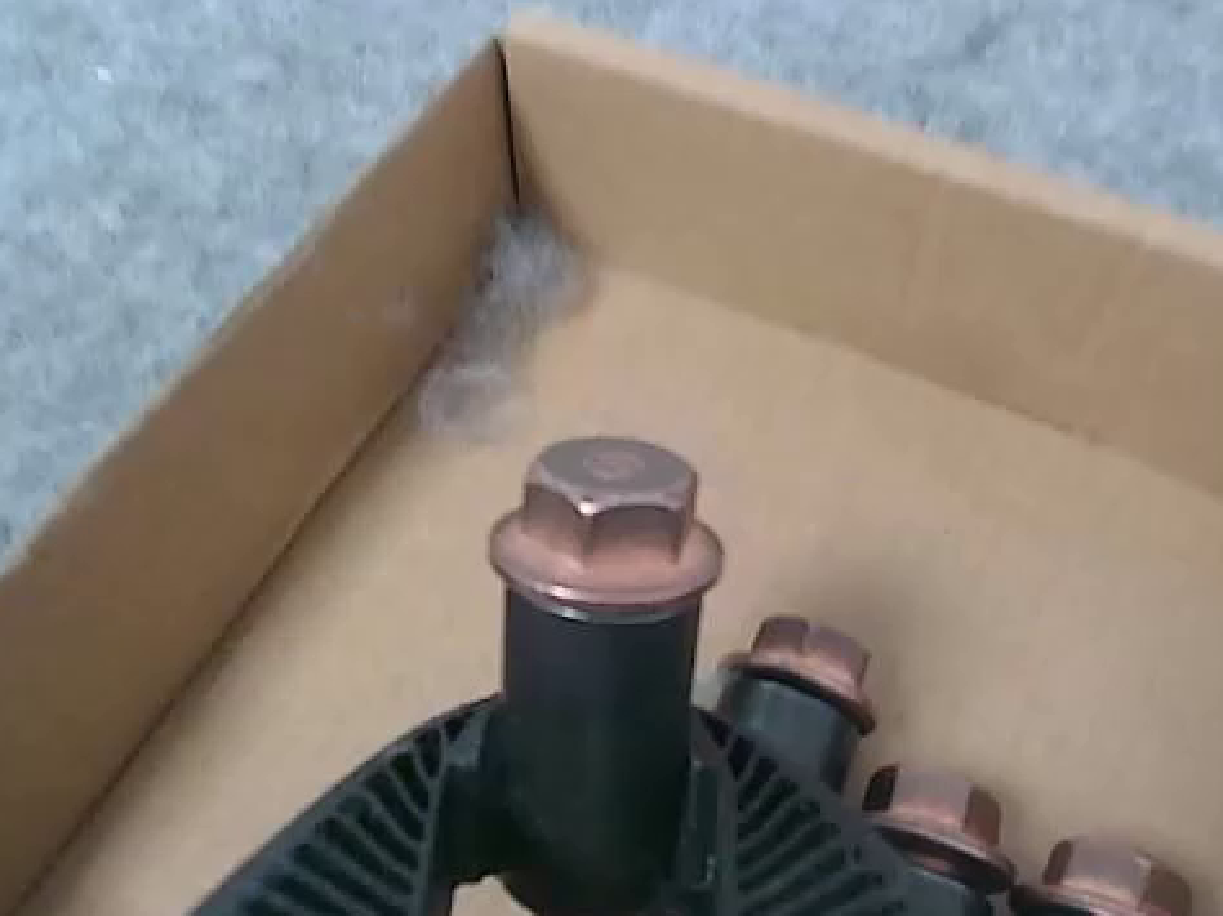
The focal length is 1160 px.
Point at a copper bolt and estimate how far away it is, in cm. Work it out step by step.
Location: (940, 816)
Endpoints: (867, 785), (998, 846)
Span in pixels = √((998 − 867)² + (846 − 785)²) = 145 px
True span ≈ 1.5 cm
Distance from the camera = focal length × true span / span in pixels = 1160 × 1.5 / 145 = 12.0 cm
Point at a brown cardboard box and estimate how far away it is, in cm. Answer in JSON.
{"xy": [1108, 460], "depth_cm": 17.0}
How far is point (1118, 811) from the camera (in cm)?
14.5
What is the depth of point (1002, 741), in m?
0.15
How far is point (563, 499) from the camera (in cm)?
9.3
